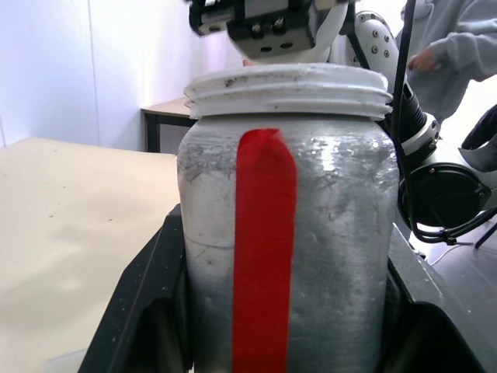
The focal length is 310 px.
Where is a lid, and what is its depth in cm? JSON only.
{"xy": [320, 88], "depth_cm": 5.7}
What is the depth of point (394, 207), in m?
0.06
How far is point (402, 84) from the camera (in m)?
0.24
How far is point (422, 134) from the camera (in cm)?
27.9
